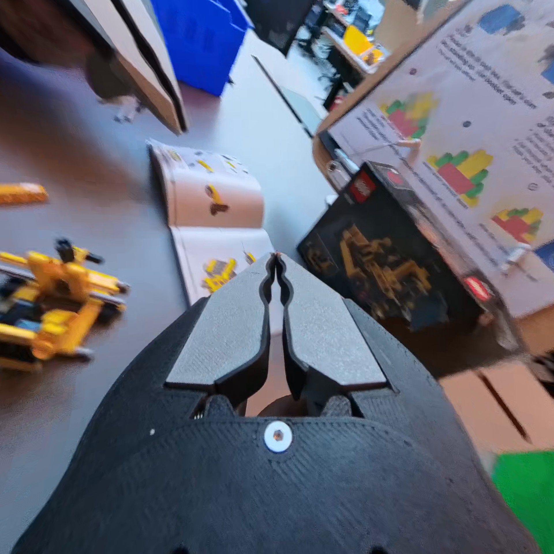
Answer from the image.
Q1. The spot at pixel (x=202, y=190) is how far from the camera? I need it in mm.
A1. Approx. 227 millimetres.

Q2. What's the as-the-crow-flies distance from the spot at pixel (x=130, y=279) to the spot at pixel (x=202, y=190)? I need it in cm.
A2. Approx. 10.7 centimetres.

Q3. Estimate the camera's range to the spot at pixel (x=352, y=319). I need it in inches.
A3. Approx. 3.4 inches.

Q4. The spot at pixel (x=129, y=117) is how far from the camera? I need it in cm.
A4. Approx. 25.7 centimetres.

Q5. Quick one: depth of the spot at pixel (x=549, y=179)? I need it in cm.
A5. Approx. 20.9 centimetres.

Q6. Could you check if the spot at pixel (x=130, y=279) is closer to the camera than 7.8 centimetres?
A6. No.

